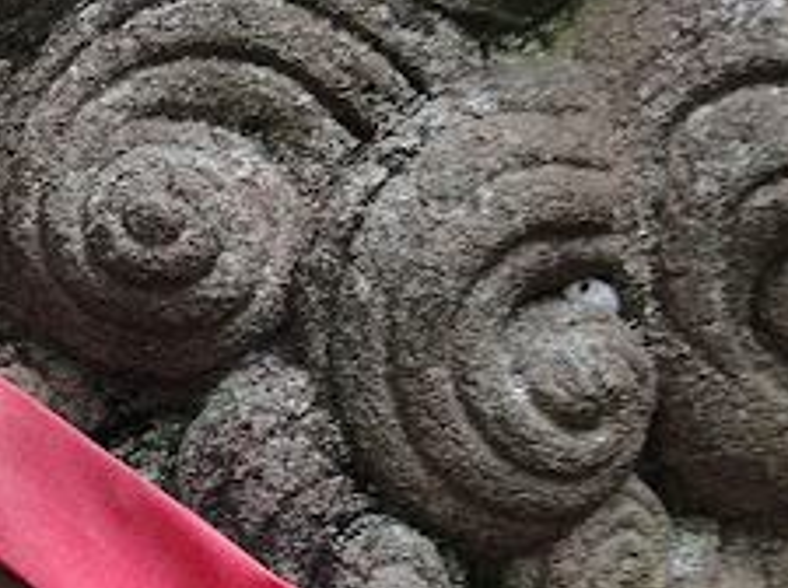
Along the camera's viewing axis, the stone curl carving at (485, 323) is 33.2 inches out.
The stone curl carving at (485, 323) and point (40, 253) are 6.3 inches apart.
The distance from the camera to point (40, 253) is 33.8 inches.
Measured in 3D, the distance from point (667, 474) to point (264, 208) is 6.9 inches.
